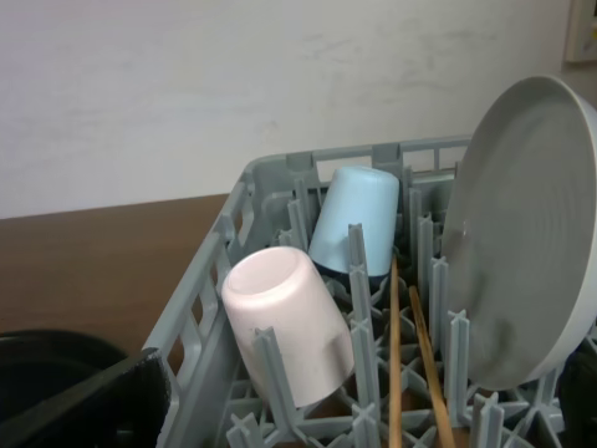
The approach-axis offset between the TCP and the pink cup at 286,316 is 12 cm.
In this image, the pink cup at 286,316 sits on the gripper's left.
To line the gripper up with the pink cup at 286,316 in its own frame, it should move 4 cm left and 8 cm down.
